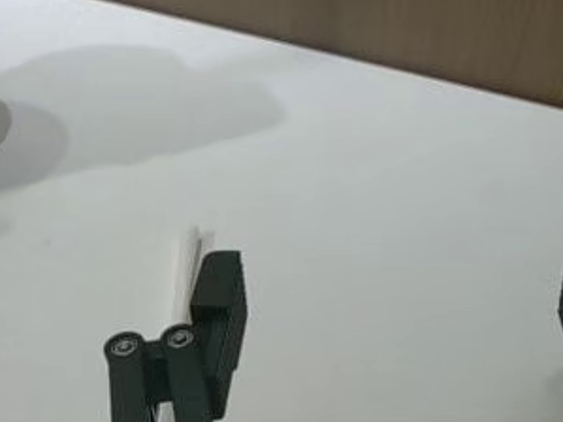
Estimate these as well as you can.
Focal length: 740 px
| point x=247, y=251 camera distance | 35cm |
| closest between point x=21, y=134 and point x=482, y=323 | Point x=482, y=323 |
| point x=247, y=251–point x=330, y=172 distance | 7cm |
| point x=330, y=172 vs point x=289, y=324 closest | Point x=289, y=324 |
| point x=104, y=166 depth (from camera) | 39cm |
| point x=104, y=166 to point x=289, y=324 straight line | 14cm |
| point x=78, y=97 to point x=482, y=323 straight line | 27cm |
| depth of point x=78, y=97 | 44cm |
